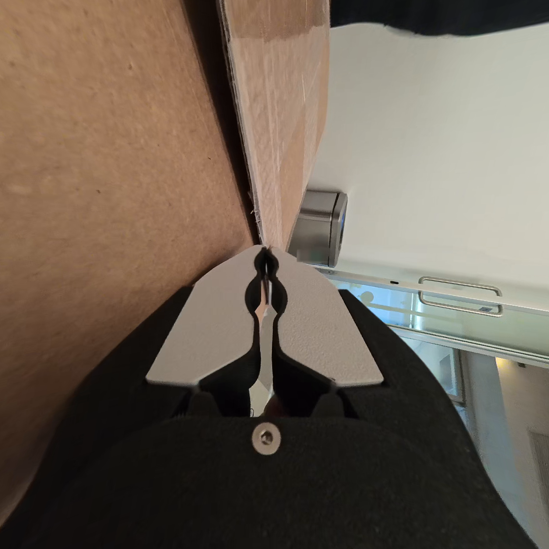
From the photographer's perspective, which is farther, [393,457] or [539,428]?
[539,428]

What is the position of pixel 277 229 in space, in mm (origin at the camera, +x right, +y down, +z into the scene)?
(2, -34, 182)

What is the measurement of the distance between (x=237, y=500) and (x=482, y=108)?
127.1 cm

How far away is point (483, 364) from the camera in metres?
3.505

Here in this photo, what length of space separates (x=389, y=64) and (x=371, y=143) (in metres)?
0.283

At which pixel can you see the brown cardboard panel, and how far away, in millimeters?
(89, 165), 51 millimeters

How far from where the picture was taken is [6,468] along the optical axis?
49 mm

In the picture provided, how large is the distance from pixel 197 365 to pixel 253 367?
0.017m

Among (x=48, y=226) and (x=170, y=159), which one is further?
(x=170, y=159)

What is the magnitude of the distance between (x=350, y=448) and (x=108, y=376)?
59 millimetres

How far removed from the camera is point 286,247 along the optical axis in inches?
9.75

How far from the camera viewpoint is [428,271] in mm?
1612

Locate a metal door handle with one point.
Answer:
[459,310]

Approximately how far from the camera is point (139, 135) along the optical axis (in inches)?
2.39

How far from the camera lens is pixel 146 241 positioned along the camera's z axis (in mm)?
71

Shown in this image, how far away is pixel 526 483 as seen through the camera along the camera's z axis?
2.588 meters

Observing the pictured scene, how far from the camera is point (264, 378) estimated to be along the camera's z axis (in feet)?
1.425

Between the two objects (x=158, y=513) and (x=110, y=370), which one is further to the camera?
(x=110, y=370)

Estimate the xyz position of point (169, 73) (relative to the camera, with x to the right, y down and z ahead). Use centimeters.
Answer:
(-2.9, -5.6, 6.6)
